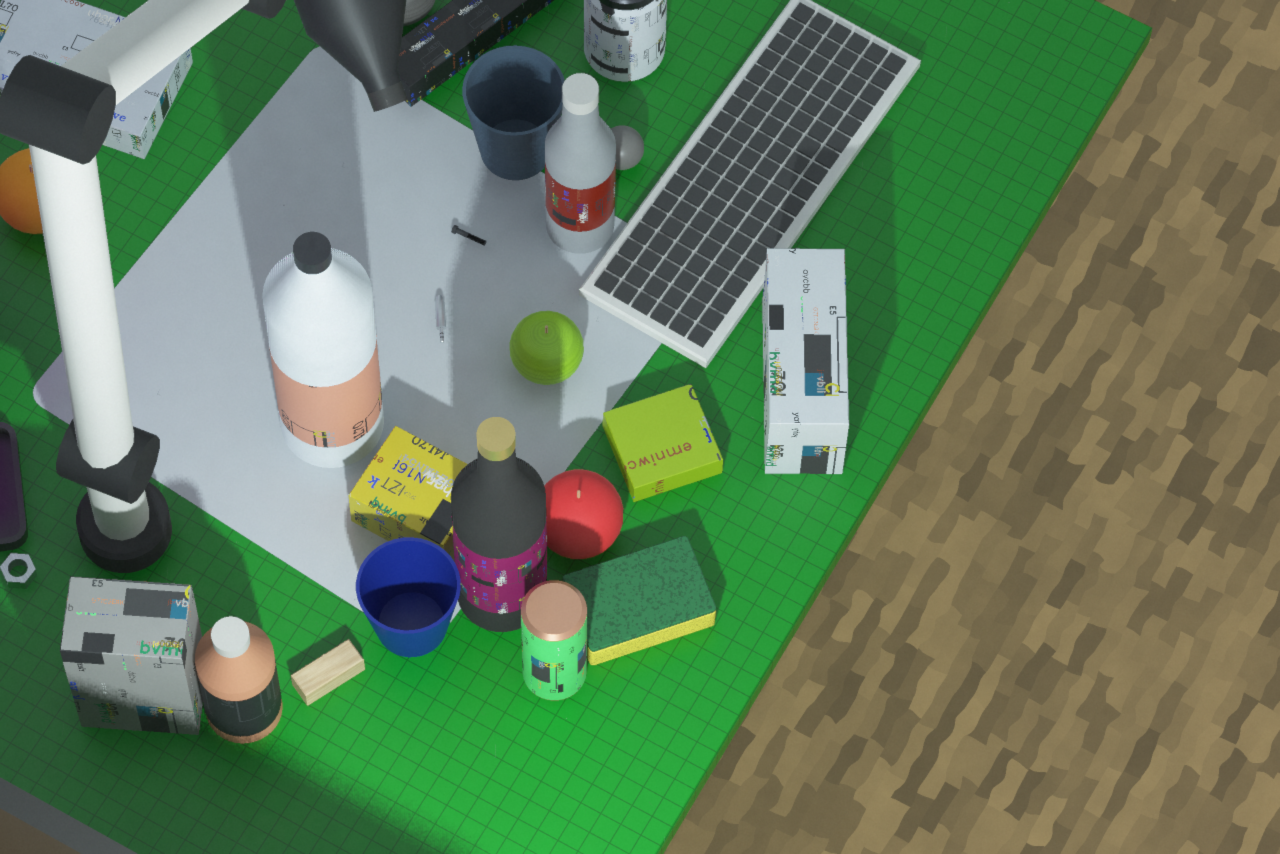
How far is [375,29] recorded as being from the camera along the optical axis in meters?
3.403

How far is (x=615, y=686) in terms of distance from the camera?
11.344 feet

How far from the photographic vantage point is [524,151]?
11.821ft

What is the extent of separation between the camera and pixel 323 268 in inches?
129.29

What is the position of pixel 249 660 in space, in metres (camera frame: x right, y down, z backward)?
(-0.311, 0.186, -3.323)

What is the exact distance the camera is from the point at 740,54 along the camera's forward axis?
372.4cm

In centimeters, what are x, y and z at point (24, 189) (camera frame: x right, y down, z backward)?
(-52.7, -20.3, -357.8)

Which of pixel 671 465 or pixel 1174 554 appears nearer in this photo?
pixel 671 465

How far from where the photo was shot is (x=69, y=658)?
10.834 feet

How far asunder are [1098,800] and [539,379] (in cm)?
99.1

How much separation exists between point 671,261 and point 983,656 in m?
0.865

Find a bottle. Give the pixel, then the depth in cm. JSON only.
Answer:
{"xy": [238, 680], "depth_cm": 332.7}

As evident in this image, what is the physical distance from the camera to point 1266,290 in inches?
177.60

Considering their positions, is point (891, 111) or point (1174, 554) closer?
point (891, 111)

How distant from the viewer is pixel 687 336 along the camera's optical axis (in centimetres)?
358.4

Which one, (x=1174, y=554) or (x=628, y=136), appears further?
(x=1174, y=554)

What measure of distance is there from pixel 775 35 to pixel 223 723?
81.0cm

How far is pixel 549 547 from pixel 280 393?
257 millimetres
